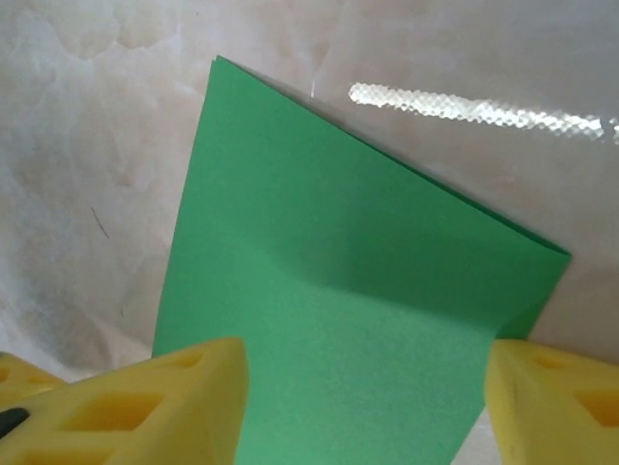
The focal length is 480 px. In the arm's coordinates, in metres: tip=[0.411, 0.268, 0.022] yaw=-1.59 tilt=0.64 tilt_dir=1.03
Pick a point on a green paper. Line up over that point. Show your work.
Green paper: at (368, 284)
Going straight down, the gripper lands at: (399, 335)
Offset right in the image ≈ -0.008 m
Offset up in the image ≈ 0.011 m
Image right, in the arm's axes = (cos(yaw), sin(yaw)) = (cos(-1.59), sin(-1.59)) = (-0.019, -1.000)
Image up, in the arm's axes = (-sin(yaw), cos(yaw)) = (1.000, -0.019)
Move = offset right * image right + offset up * image up = -0.008 * (-0.019, -1.000) + 0.011 * (1.000, -0.019) = (0.011, 0.008) m
New position = tip + move = (0.411, 0.268) + (0.011, 0.008) = (0.422, 0.276) m
Length of the move = sqrt(0.011^2 + 0.008^2) = 0.014 m
Lined up to begin with (within 0.02 m)? 0.014 < 0.02, so yes
